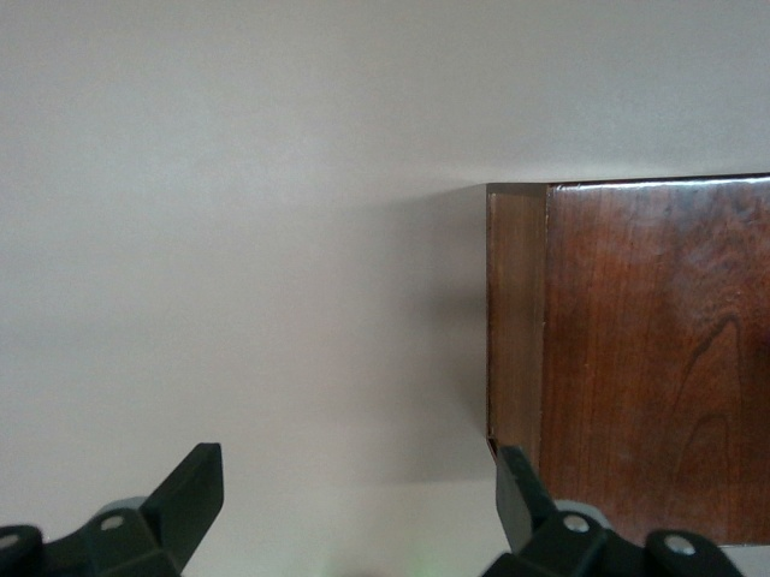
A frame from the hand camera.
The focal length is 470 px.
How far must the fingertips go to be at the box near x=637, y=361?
approx. 0.318 m
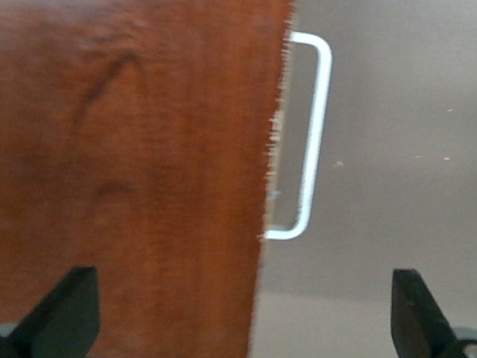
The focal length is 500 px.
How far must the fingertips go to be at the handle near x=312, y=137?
approx. 0.391 m
